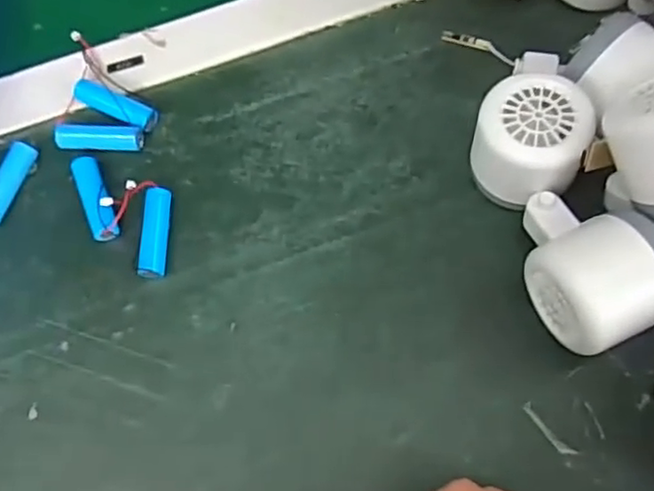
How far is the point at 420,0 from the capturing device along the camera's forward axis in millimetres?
413

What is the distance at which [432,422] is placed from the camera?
0.321m

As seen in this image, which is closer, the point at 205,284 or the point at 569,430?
the point at 569,430

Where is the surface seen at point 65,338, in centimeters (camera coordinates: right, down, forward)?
(-14.4, 5.1, 35.0)

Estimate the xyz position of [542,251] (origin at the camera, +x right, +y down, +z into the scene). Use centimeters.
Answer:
(10.7, 0.3, 31.2)

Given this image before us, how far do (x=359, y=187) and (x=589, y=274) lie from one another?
13.9cm

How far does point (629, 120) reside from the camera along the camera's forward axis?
0.289 metres

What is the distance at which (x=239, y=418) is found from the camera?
1.082ft

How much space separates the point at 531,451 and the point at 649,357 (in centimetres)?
7.8

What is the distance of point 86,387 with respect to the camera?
339mm

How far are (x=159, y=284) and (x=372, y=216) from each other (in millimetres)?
126

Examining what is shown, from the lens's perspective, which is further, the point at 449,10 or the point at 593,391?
the point at 449,10

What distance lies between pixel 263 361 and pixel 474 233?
136 mm

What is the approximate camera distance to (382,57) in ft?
1.318

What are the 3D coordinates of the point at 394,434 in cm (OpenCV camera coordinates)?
(3.5, 9.7, 32.0)

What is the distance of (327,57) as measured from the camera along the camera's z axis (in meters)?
0.402

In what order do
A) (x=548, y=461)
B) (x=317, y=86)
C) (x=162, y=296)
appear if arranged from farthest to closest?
(x=317, y=86), (x=162, y=296), (x=548, y=461)

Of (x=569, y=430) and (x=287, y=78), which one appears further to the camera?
(x=287, y=78)

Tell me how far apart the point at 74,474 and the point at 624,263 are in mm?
291

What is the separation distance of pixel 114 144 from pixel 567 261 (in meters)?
0.262

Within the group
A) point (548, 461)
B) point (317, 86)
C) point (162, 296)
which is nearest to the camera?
point (548, 461)

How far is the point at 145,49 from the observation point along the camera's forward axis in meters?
0.409

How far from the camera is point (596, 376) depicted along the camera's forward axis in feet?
1.056
